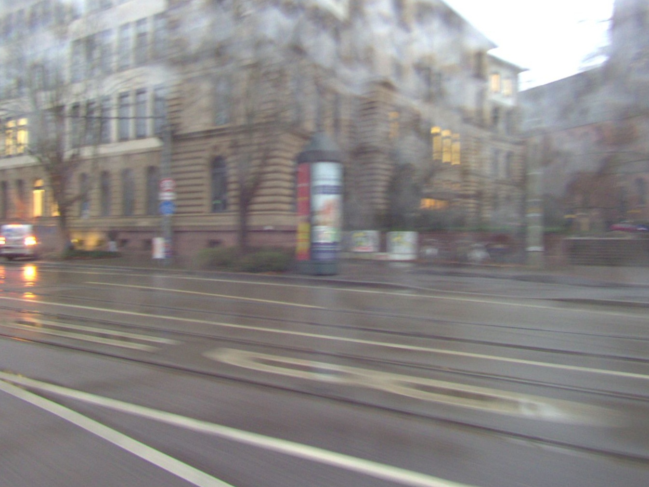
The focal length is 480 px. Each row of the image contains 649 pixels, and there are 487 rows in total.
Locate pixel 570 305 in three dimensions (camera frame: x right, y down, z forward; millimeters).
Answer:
(4961, 1219, 10039)

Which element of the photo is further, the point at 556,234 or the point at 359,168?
the point at 359,168

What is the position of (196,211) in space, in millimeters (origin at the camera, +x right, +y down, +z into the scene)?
(-7313, -1753, 26955)

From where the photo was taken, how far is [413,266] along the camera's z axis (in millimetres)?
21724

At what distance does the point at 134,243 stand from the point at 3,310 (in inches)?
854

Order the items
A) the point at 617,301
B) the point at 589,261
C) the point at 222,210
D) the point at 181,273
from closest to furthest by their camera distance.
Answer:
1. the point at 617,301
2. the point at 181,273
3. the point at 589,261
4. the point at 222,210

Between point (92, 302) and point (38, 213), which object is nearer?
point (92, 302)

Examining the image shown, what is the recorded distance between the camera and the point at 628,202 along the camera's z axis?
81.6m

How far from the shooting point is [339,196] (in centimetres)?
1771

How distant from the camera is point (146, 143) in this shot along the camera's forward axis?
29210mm

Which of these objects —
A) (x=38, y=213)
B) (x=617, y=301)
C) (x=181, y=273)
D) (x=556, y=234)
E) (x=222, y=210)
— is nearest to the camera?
(x=617, y=301)

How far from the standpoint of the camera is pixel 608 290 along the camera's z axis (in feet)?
40.8

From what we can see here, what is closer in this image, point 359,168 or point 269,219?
point 269,219

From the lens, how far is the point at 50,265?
22.9 m

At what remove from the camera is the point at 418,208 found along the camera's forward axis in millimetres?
25435

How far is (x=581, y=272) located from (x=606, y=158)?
1167 centimetres

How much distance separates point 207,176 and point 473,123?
27.2 meters

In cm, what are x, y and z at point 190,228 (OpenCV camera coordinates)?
(-758, -85, 2684)

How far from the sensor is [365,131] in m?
32.0

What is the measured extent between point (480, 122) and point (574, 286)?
1300 inches

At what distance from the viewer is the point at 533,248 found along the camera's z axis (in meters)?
21.1

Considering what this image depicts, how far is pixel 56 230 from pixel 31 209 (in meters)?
10.4

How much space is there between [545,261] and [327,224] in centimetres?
1067
